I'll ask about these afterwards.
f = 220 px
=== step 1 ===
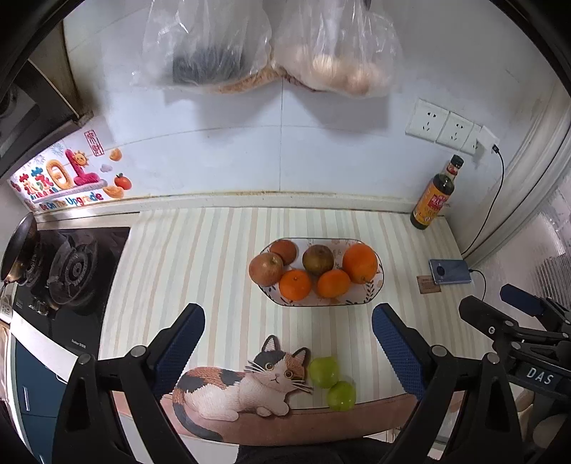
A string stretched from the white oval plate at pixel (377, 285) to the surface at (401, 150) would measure 31.5 centimetres.
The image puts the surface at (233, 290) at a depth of 45.0 centimetres.
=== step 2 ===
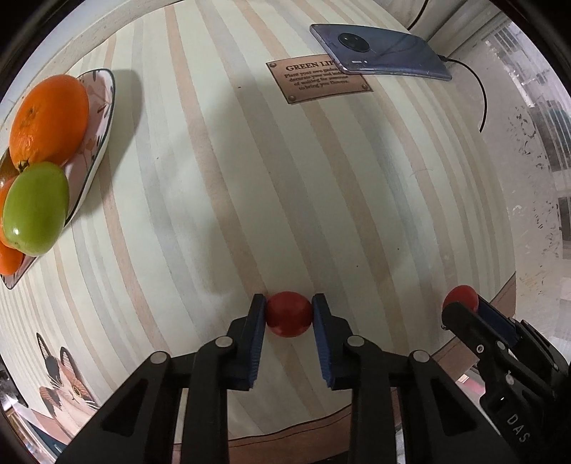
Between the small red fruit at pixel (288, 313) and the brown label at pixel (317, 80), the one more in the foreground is the small red fruit.
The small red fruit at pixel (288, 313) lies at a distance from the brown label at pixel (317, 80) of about 16.7 centimetres.
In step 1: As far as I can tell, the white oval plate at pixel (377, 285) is 44.3 centimetres from the camera.
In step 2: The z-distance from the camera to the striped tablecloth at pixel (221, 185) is 12.9 centimetres.
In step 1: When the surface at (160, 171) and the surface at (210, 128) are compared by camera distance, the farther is the surface at (160, 171).
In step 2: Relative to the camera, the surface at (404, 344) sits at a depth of 14.4 centimetres.
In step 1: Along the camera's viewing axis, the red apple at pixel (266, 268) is 39.3 centimetres out.
